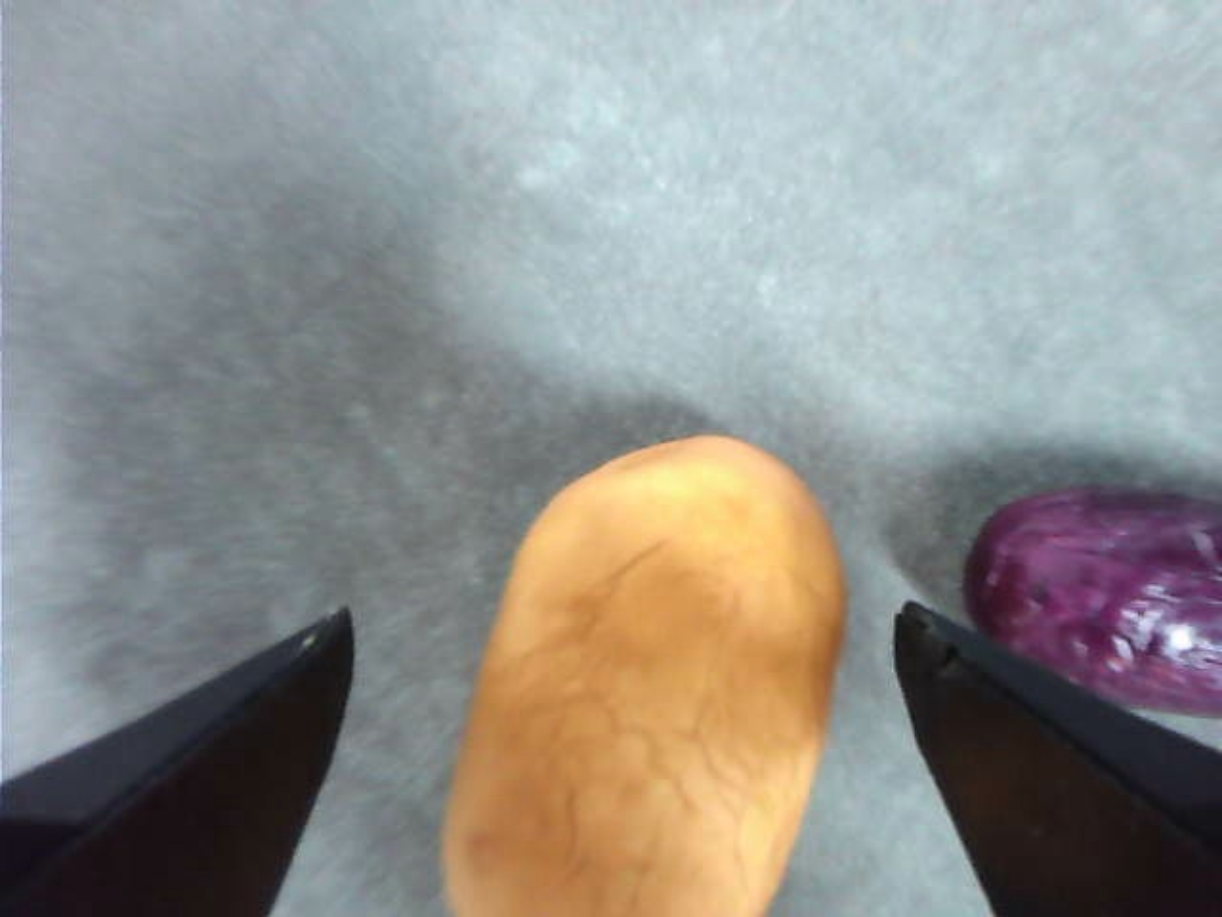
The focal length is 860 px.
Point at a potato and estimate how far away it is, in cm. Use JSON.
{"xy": [650, 688], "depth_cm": 12.5}
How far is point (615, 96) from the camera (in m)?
0.20
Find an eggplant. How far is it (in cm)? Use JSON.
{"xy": [1104, 595], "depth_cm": 14.4}
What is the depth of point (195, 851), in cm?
9.2
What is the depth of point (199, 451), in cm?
19.2
